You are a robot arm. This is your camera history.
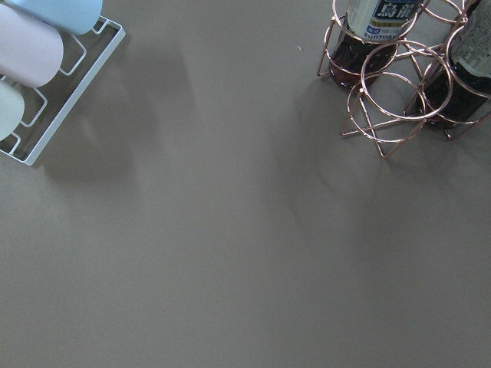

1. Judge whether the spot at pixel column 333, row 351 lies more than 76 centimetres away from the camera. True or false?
false
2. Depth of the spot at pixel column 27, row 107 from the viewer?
about 47.8 centimetres
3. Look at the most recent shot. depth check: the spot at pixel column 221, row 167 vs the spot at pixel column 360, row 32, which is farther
the spot at pixel column 221, row 167
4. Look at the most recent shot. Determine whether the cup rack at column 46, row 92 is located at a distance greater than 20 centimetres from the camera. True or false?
true
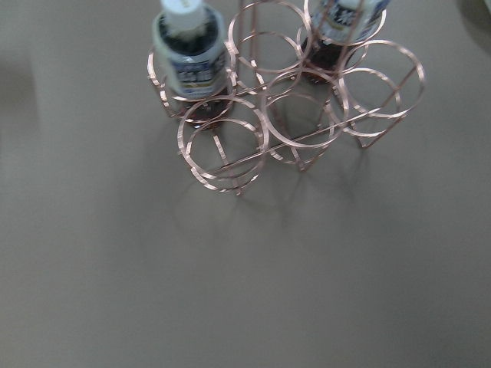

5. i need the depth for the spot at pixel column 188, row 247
about 43.9 centimetres
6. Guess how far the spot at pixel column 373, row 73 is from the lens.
about 49.2 centimetres
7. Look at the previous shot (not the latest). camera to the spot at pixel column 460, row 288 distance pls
about 40.0 centimetres
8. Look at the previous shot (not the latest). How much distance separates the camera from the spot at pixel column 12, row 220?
about 44.2 centimetres
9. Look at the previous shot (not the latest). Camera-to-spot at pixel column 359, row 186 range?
about 43.7 centimetres
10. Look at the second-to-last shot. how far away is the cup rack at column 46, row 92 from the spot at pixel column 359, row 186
about 43.3 centimetres
